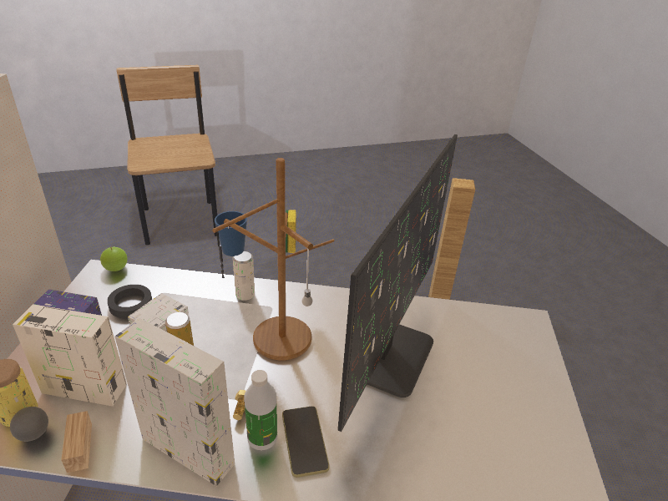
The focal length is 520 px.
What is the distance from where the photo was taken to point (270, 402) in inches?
38.88

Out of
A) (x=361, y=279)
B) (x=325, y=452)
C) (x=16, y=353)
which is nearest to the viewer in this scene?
(x=361, y=279)

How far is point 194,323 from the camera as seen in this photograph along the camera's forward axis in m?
1.342

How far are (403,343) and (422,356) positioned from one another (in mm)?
59

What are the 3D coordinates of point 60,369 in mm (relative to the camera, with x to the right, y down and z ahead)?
(-567, 247, 1080)

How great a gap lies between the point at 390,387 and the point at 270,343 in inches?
12.13

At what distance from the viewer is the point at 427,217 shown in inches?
46.56

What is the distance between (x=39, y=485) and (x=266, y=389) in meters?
1.056

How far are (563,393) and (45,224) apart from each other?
142.4cm

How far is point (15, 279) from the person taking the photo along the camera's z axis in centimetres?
135.9

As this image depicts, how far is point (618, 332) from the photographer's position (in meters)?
2.501

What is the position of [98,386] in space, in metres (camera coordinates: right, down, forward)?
(-0.492, 0.284, 1.091)

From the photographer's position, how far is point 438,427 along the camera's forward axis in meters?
1.121

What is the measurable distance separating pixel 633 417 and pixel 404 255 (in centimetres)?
162.1

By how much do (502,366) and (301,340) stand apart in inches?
19.49

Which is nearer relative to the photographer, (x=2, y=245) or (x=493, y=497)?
(x=493, y=497)

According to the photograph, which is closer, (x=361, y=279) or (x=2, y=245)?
(x=361, y=279)

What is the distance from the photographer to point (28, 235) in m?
1.393

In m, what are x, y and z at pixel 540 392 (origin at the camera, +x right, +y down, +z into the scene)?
(0.482, 0.330, 1.215)

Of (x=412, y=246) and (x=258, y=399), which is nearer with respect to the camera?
(x=258, y=399)

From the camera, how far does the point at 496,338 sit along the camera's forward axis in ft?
4.437

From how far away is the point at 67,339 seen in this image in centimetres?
102.0

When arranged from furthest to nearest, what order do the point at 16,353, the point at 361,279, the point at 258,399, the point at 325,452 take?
the point at 16,353, the point at 325,452, the point at 258,399, the point at 361,279
